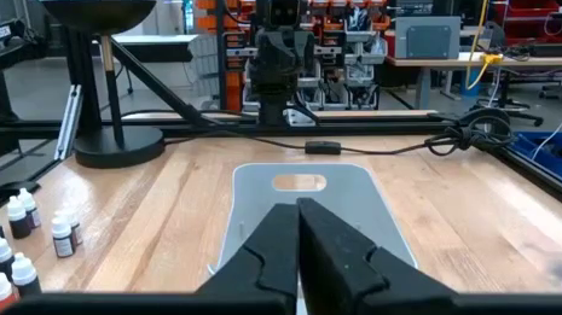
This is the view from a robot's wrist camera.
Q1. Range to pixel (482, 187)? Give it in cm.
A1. about 54.8 cm

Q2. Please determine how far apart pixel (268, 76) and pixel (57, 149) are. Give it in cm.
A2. about 39.6 cm

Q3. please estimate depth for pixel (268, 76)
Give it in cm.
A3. about 71.5 cm

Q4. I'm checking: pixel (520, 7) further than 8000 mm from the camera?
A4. no

